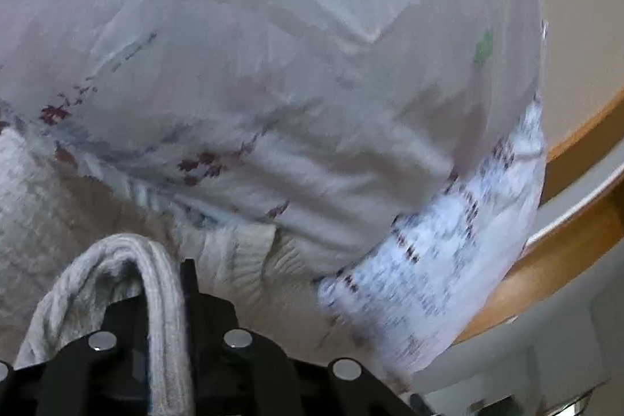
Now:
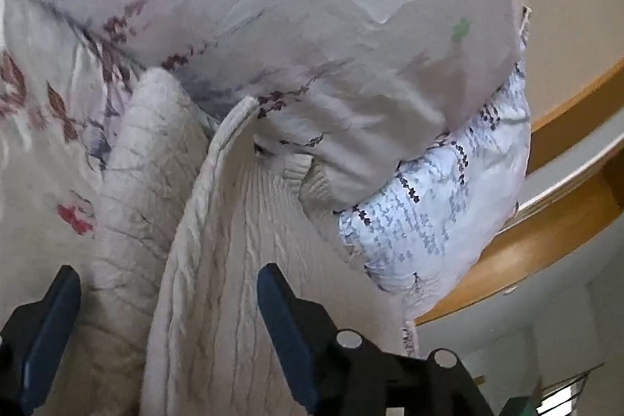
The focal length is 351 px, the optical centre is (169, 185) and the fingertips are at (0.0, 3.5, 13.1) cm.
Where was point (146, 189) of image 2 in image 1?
out of view
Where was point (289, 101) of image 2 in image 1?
[229, 165]
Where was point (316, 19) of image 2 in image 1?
[253, 37]
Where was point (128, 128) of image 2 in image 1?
out of view
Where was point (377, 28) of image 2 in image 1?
[362, 48]
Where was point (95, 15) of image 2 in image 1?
out of view
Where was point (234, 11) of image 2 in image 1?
[107, 35]
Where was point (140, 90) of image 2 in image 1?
out of view
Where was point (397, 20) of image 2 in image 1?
[395, 34]
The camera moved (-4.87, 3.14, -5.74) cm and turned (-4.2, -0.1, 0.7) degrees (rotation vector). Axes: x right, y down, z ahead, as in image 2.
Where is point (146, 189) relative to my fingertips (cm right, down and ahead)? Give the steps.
Same point in image 1: out of view, so can't triangulate
Depth ~ 14.1 cm
Right of the camera = (x - centre x) * depth / focal length = (146 - 169) * 14.1 / 351 = -0.9 cm
Down from the camera = (y - centre y) * depth / focal length = (189 - 185) * 14.1 / 351 = 0.2 cm
Offset = (right, down, depth) - fingertips = (-0.9, 0.2, 14.1) - (0.0, 3.5, 13.1) = (-0.9, -3.3, 1.0) cm
Between the fingers? no
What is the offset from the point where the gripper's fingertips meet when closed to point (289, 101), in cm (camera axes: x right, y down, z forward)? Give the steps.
Same point in image 1: (229, 165)
Lens distortion: too large to triangulate
Depth ~ 20.3 cm
Right of the camera ~ 7.4 cm
Down from the camera ~ -5.1 cm
Offset = (right, down, depth) - fingertips = (7.4, -5.1, 20.3) - (0.0, 3.5, 13.1) = (7.4, -8.6, 7.2) cm
Between the fingers? no
